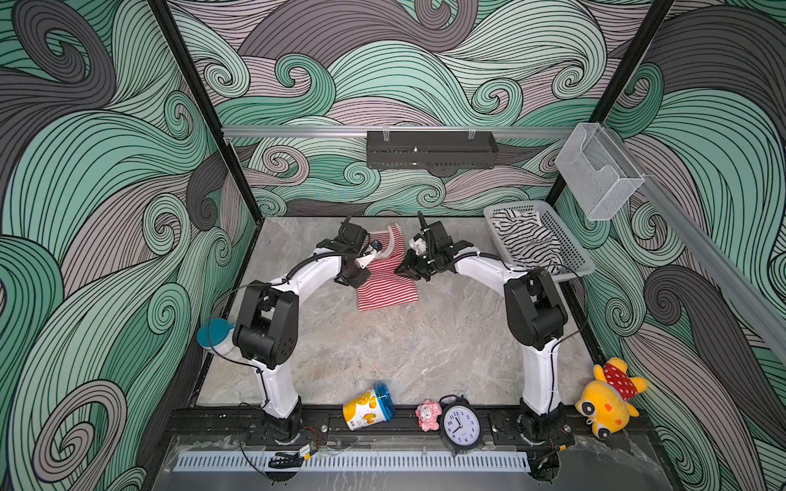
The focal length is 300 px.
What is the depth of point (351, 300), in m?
0.990
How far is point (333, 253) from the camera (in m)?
0.653
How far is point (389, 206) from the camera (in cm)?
123.4
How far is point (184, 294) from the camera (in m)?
0.832
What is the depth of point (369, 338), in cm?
90.4
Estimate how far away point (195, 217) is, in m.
0.879
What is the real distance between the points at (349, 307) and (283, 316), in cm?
50.0
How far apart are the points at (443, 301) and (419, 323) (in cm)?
11.6
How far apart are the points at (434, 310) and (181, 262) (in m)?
0.753
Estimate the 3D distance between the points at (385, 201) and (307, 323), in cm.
55.3
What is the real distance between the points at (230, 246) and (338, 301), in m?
0.449
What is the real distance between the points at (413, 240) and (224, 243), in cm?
65.4
